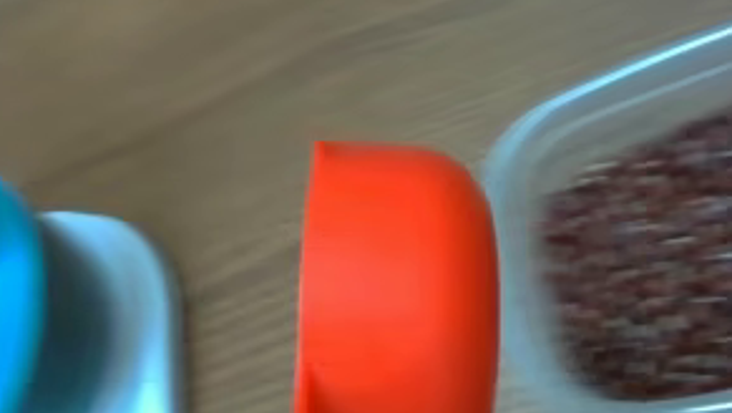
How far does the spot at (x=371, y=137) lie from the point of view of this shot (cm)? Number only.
40.4
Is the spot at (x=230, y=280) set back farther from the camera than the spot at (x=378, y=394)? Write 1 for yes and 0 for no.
1
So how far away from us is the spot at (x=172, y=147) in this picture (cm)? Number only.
46.9
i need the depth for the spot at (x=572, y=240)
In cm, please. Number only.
29.1
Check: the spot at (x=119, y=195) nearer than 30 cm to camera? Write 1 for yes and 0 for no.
0
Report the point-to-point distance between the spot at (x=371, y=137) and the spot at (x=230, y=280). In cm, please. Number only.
10.1
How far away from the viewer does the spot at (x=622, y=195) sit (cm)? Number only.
28.9
